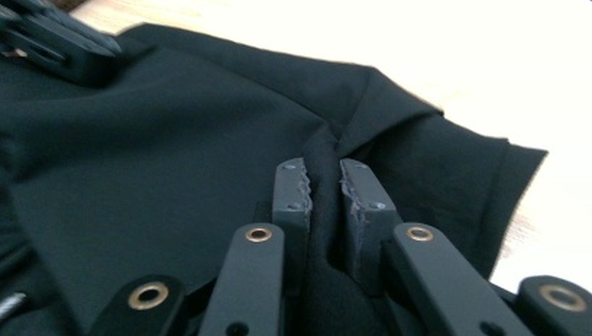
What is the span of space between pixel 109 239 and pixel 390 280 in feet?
0.41

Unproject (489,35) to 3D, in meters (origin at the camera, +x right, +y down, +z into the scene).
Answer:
(0.105, -0.072, 0.169)

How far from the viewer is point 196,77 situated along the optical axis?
18.8cm

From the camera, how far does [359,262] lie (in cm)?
7.8

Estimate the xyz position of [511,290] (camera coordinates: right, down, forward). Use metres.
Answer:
(0.063, 0.036, 0.092)

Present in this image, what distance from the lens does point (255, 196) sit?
14.4 centimetres

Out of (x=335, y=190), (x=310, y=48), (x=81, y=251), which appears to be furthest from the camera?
(x=310, y=48)

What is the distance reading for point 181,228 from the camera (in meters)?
0.14

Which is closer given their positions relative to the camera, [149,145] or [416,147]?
[416,147]

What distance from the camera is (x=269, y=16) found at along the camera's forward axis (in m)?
0.23

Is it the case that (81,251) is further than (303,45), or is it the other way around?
(303,45)

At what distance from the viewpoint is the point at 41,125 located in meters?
0.16

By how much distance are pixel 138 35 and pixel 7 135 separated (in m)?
0.11

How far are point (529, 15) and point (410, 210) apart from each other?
140 mm

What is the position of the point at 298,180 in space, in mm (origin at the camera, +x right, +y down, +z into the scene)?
(1, 4, 93)

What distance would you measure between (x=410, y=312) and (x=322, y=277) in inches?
0.86

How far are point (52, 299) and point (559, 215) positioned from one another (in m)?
0.21

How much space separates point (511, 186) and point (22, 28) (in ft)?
0.88

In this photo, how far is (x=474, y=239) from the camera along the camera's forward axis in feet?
0.33

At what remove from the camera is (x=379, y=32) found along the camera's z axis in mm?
192

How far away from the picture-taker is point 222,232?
13.4cm

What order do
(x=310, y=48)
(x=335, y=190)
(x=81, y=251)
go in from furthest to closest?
1. (x=310, y=48)
2. (x=81, y=251)
3. (x=335, y=190)
